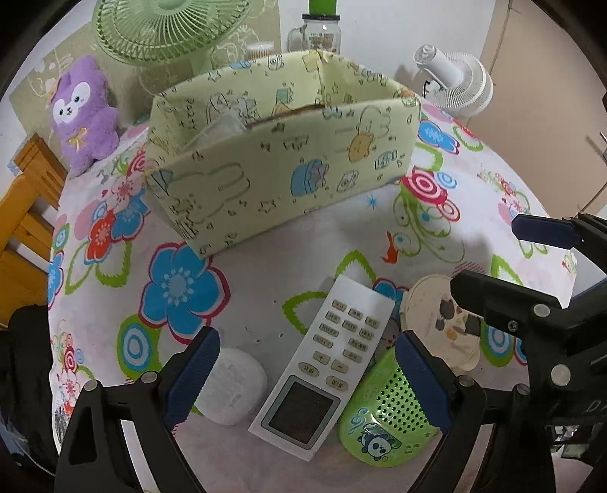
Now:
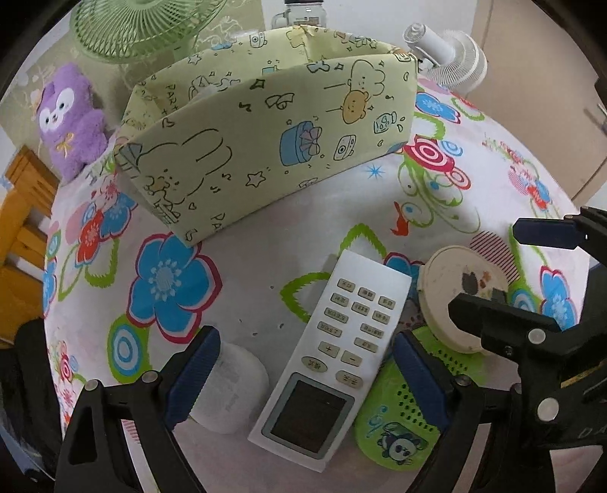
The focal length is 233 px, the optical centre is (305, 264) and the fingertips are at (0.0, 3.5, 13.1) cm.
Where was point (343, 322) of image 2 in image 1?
[334, 336]
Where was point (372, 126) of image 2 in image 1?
[374, 163]
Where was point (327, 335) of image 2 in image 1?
[321, 345]
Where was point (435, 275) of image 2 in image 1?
[416, 300]
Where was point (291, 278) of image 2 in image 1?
[292, 295]
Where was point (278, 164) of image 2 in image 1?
[288, 194]
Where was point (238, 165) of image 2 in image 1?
[253, 194]
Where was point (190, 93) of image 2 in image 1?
[208, 109]
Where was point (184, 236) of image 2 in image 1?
[198, 249]
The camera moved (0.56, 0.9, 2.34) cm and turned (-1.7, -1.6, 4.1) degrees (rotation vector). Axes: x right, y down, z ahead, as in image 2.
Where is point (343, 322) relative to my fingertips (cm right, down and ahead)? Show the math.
Same point in image 1: (334, 336)
Lens distortion: small
With the camera's turn undone = (334, 336) rotated by (1.7, 1.6, -4.1) degrees = (345, 326)
Parallax in y = 326 - 322 = 4 px, too small to triangulate
Estimated depth ≈ 11.6 cm
Right of the camera = (x - centre x) · depth / focal length = (343 - 305) · 11.6 / 233 = 1.9 cm
Down from the camera = (y - centre y) · depth / focal length = (322 - 264) · 11.6 / 233 = 2.9 cm
From the fingertips = (right, down, depth) - fingertips = (1.9, 2.9, 11.6) - (0.0, 3.5, 13.1) = (1.9, -0.6, -1.5) cm
Between the fingers? yes
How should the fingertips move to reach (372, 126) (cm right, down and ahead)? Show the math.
Same point in image 1: (374, 163)
Lens distortion: too large to triangulate
Estimated depth ≈ 14.0 cm
Right of the camera ≈ 4.7 cm
Down from the camera ≈ -9.8 cm
From the fingertips = (right, down, depth) - fingertips = (4.7, -9.8, 14.0) - (0.0, 3.5, 13.1) = (4.7, -13.3, 0.9) cm
Between the fingers? no
